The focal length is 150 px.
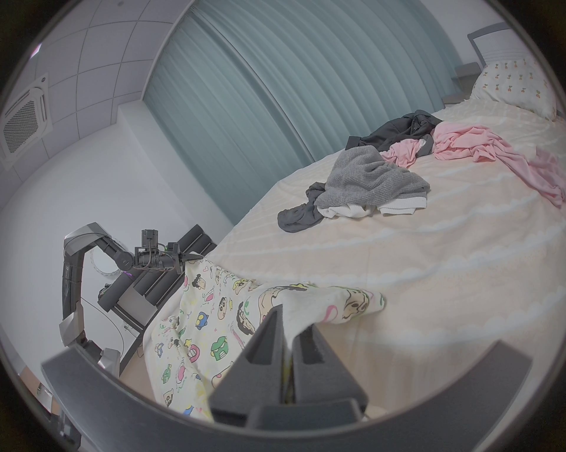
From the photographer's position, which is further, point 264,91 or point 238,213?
point 238,213

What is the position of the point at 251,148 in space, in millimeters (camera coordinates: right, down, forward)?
(-339, -866, 1570)

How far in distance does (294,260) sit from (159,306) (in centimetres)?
201.3

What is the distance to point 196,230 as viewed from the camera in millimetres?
2029

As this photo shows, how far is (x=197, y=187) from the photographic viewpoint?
2.127 m

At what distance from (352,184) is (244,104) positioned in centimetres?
158.2

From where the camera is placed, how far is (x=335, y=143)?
121.4 centimetres

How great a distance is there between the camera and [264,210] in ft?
2.625

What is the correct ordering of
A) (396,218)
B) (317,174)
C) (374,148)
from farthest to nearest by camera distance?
(317,174), (374,148), (396,218)

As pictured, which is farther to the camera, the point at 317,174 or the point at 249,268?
the point at 317,174

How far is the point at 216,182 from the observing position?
2.034m

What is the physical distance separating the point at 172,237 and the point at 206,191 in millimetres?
868

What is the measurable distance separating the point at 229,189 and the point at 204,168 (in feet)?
1.599

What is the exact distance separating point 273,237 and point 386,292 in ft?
1.145

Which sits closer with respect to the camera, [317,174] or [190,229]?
[317,174]

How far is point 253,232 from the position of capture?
0.607 metres

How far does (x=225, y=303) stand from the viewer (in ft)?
0.855

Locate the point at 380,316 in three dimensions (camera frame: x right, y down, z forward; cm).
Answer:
(10.5, 9.7, 13.2)

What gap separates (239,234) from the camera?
2.321ft

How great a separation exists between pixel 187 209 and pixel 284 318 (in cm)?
238.4

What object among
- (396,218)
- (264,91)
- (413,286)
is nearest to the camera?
(413,286)

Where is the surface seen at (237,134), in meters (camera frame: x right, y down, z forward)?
(-0.505, -1.025, 1.507)

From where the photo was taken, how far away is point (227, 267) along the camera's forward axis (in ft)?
1.598
